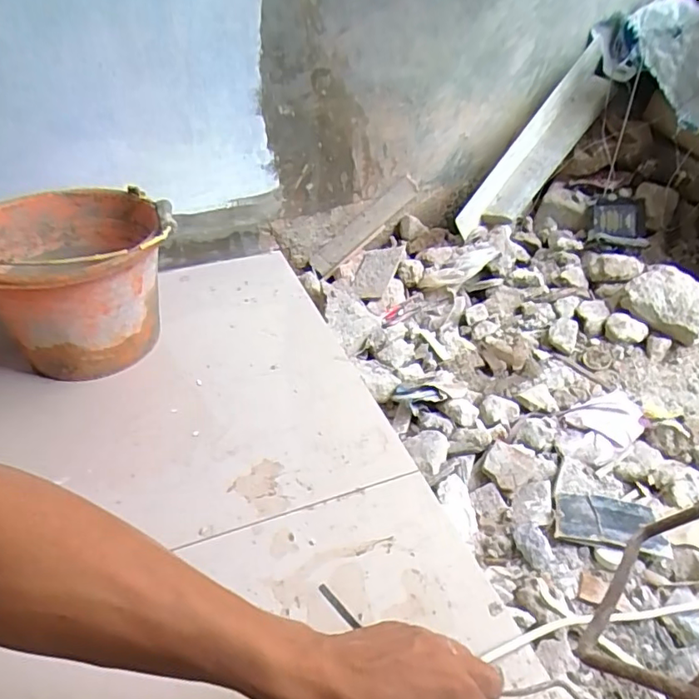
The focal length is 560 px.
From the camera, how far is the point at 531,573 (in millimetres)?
637

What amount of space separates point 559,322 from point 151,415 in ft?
2.216

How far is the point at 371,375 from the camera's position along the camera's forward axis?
911 millimetres

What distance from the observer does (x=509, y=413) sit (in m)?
0.844

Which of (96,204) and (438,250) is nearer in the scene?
(96,204)

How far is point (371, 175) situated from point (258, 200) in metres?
0.233

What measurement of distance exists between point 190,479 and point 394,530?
25.0 centimetres

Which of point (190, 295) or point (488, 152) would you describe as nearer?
point (190, 295)

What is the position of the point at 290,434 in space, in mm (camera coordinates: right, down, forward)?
(-78, 112, 730)

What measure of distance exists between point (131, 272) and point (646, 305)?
79.4 centimetres

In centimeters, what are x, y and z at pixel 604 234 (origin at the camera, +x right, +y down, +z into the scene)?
(50.0, -22.6, 109.1)

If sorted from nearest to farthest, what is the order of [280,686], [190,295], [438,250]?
[280,686] < [190,295] < [438,250]

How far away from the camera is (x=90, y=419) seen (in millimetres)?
765

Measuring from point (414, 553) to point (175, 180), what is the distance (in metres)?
0.753

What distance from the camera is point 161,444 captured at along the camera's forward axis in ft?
2.335

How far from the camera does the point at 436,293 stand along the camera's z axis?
108.7cm

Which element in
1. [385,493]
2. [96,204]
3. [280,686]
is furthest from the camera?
[96,204]

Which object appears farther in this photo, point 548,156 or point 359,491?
point 548,156

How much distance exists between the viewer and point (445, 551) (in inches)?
23.20

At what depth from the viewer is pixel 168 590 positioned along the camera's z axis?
297 millimetres

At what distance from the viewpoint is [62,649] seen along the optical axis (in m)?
0.290

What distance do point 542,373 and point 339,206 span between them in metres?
0.521

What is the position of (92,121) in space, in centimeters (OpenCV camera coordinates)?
(-39.7, -35.3, 86.0)
